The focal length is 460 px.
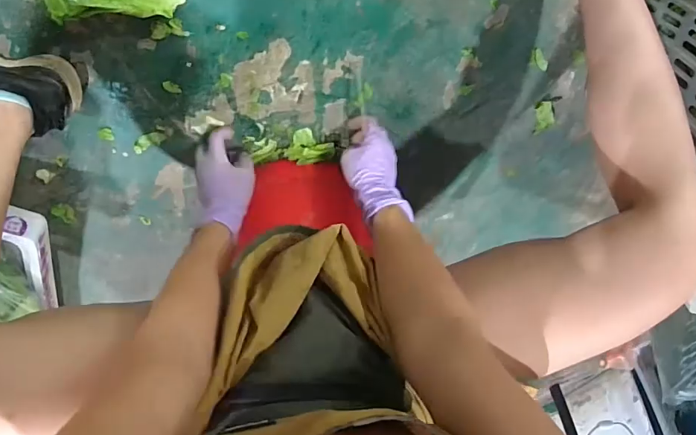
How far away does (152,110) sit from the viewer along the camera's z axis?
0.551 meters

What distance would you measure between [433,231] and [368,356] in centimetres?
40.7

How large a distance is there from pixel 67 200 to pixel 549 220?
88.4cm

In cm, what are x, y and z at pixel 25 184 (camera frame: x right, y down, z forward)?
(-51.6, -4.1, 60.3)

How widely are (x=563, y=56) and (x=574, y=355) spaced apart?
1.390 ft

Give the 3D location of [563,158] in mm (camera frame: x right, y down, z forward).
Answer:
(392, -91, 750)

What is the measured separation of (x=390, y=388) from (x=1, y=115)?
19.68 inches

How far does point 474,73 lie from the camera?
1.936 ft

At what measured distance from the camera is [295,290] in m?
0.429

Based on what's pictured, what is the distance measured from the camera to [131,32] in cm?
47.3

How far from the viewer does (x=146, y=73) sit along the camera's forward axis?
51.3 centimetres

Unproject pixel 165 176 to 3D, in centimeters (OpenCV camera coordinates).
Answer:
(-26.6, -5.8, 63.1)

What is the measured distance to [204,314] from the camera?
386mm

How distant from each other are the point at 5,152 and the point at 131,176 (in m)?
0.246

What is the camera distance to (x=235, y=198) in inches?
20.74

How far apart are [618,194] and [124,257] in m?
0.738

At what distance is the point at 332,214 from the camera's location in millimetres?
596

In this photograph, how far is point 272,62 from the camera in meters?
0.536
